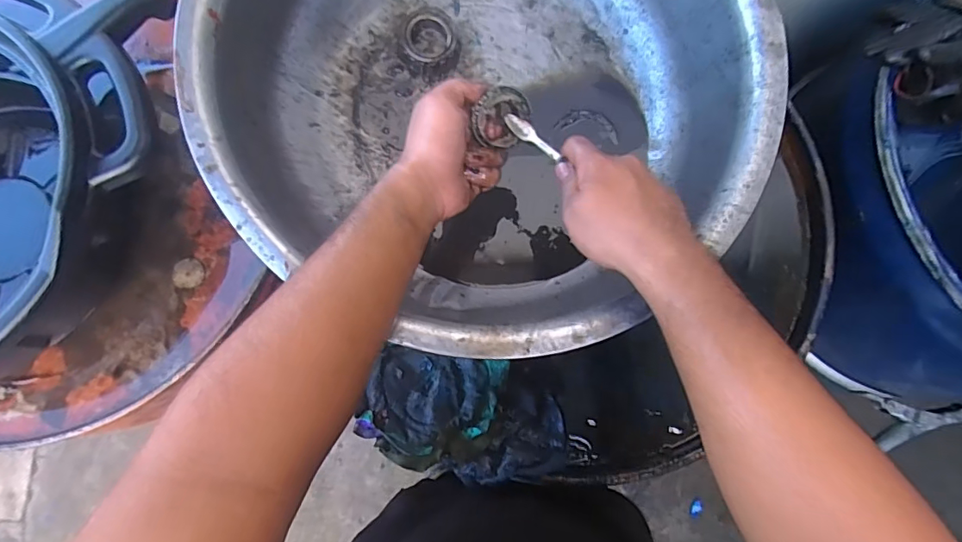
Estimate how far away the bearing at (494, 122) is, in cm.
43.4
